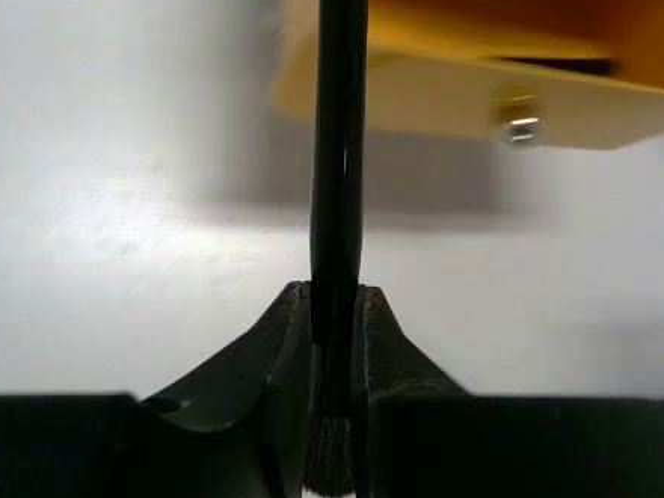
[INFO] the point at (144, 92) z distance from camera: 357 mm
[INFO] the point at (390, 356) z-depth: 96 mm
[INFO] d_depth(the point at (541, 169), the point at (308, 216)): 70 mm
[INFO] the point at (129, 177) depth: 347 mm
